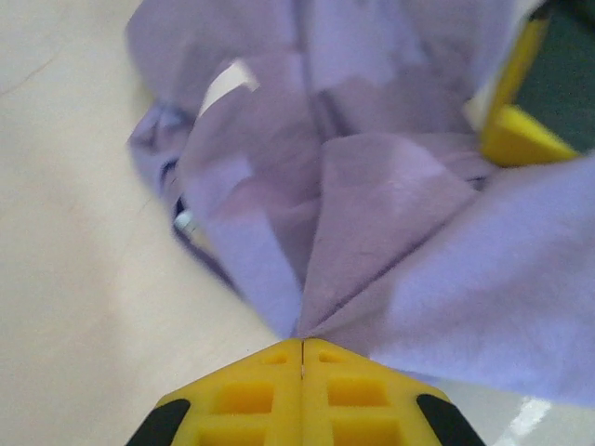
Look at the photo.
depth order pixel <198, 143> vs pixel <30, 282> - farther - Pixel <30, 282>.
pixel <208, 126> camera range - 172 millimeters.
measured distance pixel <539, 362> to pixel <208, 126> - 159 millimeters.
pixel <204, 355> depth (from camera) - 186 millimeters.
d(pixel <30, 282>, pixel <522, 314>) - 242 millimeters.
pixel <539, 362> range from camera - 112 millimeters.
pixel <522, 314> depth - 117 millimeters.
